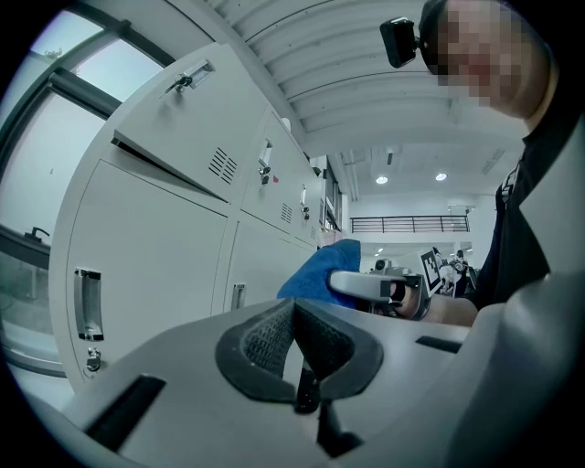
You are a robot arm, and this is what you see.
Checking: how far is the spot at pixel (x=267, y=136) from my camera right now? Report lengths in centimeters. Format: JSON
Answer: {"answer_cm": 41.1}
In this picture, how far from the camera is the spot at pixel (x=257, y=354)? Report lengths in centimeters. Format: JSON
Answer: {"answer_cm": 6.2}
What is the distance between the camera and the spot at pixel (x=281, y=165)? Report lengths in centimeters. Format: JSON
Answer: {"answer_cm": 49.4}
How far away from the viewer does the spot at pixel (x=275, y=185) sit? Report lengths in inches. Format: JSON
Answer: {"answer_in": 18.2}
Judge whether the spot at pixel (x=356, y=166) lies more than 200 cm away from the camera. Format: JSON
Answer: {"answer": true}
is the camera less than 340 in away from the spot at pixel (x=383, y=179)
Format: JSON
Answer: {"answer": true}
